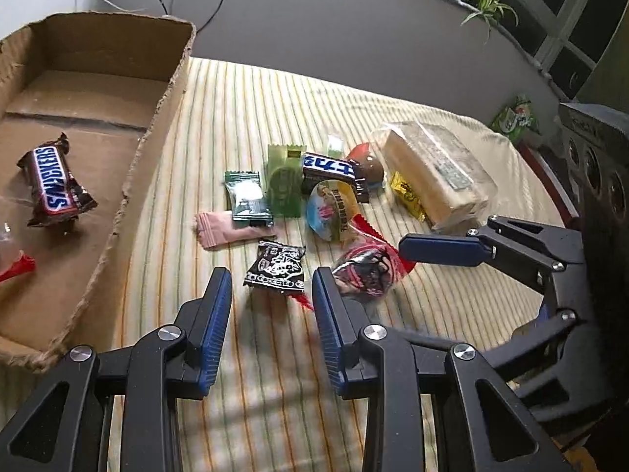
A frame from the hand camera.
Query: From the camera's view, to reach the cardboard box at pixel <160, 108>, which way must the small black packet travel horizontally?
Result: left
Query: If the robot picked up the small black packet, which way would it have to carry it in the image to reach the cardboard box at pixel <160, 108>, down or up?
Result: up
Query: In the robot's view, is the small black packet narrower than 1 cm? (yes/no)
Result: No
